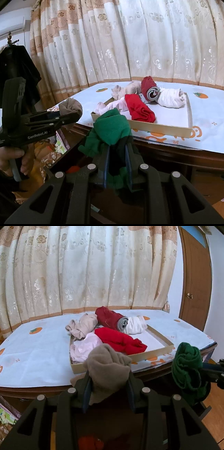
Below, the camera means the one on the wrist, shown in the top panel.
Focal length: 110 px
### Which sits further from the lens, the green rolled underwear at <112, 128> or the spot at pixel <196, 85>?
spot at pixel <196, 85>

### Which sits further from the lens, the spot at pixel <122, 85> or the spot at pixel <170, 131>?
spot at pixel <122, 85>

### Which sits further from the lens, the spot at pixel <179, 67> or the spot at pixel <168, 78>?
spot at pixel <168, 78>

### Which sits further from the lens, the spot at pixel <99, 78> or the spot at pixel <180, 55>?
spot at pixel <99, 78>

